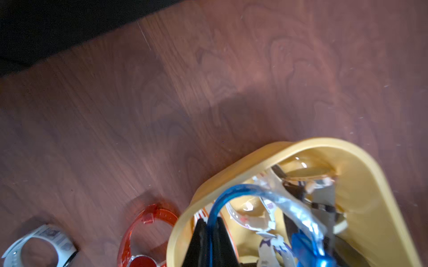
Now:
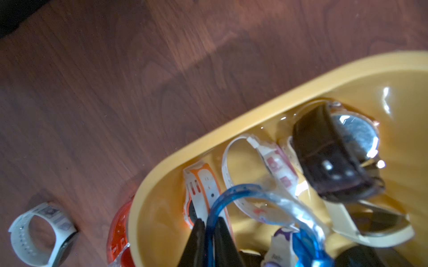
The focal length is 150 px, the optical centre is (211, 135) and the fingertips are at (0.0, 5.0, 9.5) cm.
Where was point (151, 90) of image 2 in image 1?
[160, 123]
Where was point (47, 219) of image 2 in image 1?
[50, 240]
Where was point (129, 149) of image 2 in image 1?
[137, 172]
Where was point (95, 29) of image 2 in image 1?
[113, 73]
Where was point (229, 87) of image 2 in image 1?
[223, 125]
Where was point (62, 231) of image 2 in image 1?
[65, 251]
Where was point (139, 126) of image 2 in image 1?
[147, 153]
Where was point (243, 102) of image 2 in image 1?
[233, 136]
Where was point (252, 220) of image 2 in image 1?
[242, 229]
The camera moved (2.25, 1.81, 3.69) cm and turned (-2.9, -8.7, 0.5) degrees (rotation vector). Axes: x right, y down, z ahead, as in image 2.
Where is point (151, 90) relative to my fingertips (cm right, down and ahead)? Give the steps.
Same point in image 1: (160, 123)
Lens distortion: small
Without the rotation = (160, 123) rotated by (2.9, 8.7, -0.5) degrees = (184, 116)
Shift in x = 184 - 151 = 33 px
Pixels from centre = 184 - 211 = -27 px
Depth = (focal length · move right - pixels from centre · move ahead) / shift = (150 · 2.25 - (-27) · 3.69) / 33 = (337.5 - (-99.63)) / 33 = 437.13 / 33 = 13.2 cm
Right of the camera ≈ -5.4 cm
Down from the camera ≈ -3.8 cm
From the fingertips = (right, down, depth) - fingertips = (-5.4, -3.8, 13.2) - (0.0, 5.0, 9.5) = (-5.4, -8.8, 3.7) cm
Is that point where the fingertips would close? no
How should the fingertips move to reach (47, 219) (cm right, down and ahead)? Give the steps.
Same point in image 1: (50, 240)
Lens distortion: small
Without the rotation = (50, 240) rotated by (2.9, 8.7, -0.5) degrees = (97, 218)
Shift in x = 97 - 47 = 50 px
Pixels from centre = 97 - 211 = -114 px
Depth = (focal length · move right - pixels from centre · move ahead) / shift = (150 · 2.25 - (-114) · 3.69) / 50 = (337.5 - (-420.66)) / 50 = 758.16 / 50 = 15.2 cm
Right of the camera ≈ -16.8 cm
Down from the camera ≈ 8.0 cm
From the fingertips = (right, down, depth) - fingertips = (-16.8, 8.0, 15.2) - (0.0, 5.0, 9.5) = (-16.8, 3.0, 5.7) cm
Is that point where the fingertips would close? no
